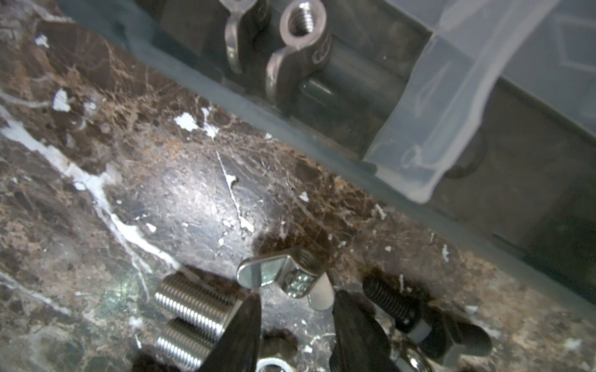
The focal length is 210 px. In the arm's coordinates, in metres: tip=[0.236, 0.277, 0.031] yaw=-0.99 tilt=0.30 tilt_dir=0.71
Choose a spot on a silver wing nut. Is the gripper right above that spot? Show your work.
Silver wing nut: at (283, 276)
Where the gripper would land: (298, 296)
Gap right in the image ≈ -0.007 m
Gap up in the image ≈ 0.009 m
Image right, in the arm's axes = (cos(yaw), sin(yaw)) = (cos(-0.99), sin(-0.99)) = (0.549, -0.836)
Image up, in the arm's axes = (-sin(yaw), cos(yaw)) = (0.836, 0.549)
Move = gap right × image right + gap up × image up = -0.007 × (0.549, -0.836) + 0.009 × (0.836, 0.549) = (0.004, 0.011) m
New position = tip + move = (0.236, 0.277) + (0.004, 0.011) = (0.240, 0.288) m
Distance to move = √(0.004² + 0.011²) = 0.012 m
Lined up (within 0.02 m)? 0.012 < 0.02, so yes
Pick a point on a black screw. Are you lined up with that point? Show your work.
Black screw: at (392, 303)
Where the gripper would land: (298, 296)
Gap right in the image ≈ 0.047 m
Gap up in the image ≈ -0.005 m
Image right, in the arm's axes = (cos(yaw), sin(yaw)) = (cos(-0.99), sin(-0.99)) = (0.549, -0.836)
Image up, in the arm's axes = (-sin(yaw), cos(yaw)) = (0.836, 0.549)
Move = gap right × image right + gap up × image up = 0.047 × (0.549, -0.836) + (-0.005) × (0.836, 0.549) = (0.022, -0.042) m
New position = tip + move = (0.236, 0.277) + (0.022, -0.042) = (0.258, 0.235) m
Distance to move = √(0.022² + (-0.042)²) = 0.047 m
Lined up (within 0.02 m)? 0.047 ≥ 0.02, so no
